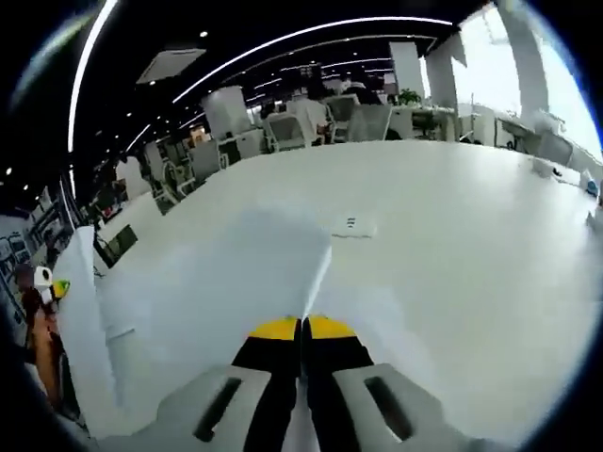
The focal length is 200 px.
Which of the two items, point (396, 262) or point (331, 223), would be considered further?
point (331, 223)

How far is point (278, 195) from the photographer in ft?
1.561

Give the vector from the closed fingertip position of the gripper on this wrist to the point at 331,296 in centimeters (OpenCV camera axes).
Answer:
(2.1, 2.0, 8.4)

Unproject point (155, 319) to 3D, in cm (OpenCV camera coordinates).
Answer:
(-23.4, 14.6, 22.9)

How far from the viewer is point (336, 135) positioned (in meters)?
2.100

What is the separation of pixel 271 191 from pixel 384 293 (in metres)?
0.394

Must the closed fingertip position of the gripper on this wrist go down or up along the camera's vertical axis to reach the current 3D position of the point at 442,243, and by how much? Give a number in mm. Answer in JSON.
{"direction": "up", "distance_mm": 35}

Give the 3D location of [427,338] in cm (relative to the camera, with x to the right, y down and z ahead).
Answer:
(11.6, 10.2, 13.5)

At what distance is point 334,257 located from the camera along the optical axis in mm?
257

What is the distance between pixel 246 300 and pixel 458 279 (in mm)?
247

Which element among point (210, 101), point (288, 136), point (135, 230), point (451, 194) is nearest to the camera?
point (451, 194)

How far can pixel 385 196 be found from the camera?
13.93 inches

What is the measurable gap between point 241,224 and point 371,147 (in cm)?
54.5

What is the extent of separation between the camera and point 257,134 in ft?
10.391

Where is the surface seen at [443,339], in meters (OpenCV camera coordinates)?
(0.131, 0.103, 0.127)

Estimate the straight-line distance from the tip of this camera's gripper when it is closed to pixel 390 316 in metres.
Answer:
0.093

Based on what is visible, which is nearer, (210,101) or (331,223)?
(331,223)

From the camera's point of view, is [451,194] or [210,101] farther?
[210,101]

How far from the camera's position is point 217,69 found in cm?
312.8

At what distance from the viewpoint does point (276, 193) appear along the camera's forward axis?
1.611ft

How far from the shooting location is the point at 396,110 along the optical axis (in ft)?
7.009

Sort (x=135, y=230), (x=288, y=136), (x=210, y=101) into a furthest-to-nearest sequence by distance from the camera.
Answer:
(x=210, y=101) > (x=288, y=136) > (x=135, y=230)

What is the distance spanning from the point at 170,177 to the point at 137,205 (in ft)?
2.423

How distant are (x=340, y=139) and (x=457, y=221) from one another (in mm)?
2149

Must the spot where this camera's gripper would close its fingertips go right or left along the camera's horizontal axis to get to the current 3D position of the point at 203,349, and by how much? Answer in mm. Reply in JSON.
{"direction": "left", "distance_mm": 116}

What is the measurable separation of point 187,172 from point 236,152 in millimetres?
1586

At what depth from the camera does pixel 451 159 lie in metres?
0.434
